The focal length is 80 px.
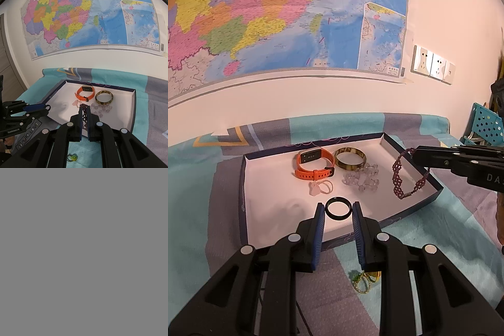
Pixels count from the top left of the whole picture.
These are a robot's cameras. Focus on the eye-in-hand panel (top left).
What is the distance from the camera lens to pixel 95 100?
0.257 meters

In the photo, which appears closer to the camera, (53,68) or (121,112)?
(121,112)

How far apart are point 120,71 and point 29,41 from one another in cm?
71.4

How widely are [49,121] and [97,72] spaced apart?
0.920 feet

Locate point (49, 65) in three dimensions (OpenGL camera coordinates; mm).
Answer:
(-256, 143, -535)

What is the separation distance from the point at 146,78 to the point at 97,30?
0.879 ft

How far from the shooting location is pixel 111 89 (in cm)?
26.9

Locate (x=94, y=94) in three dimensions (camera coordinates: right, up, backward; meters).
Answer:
(0.039, -0.037, -0.279)

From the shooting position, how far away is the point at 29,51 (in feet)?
1.905

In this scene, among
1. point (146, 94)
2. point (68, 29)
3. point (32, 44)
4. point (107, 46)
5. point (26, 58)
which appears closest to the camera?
point (146, 94)

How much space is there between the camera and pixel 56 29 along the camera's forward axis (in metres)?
0.330

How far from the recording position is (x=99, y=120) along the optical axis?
0.086 meters

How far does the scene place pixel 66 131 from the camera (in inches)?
2.54

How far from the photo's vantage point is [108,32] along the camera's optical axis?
242 millimetres

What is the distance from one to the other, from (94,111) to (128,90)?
134 millimetres

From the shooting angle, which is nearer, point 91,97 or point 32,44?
point 91,97

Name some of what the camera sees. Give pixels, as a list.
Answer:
- green ring [72,158]
- purple beaded bracelet [85,116]

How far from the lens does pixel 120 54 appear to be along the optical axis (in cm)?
27.2
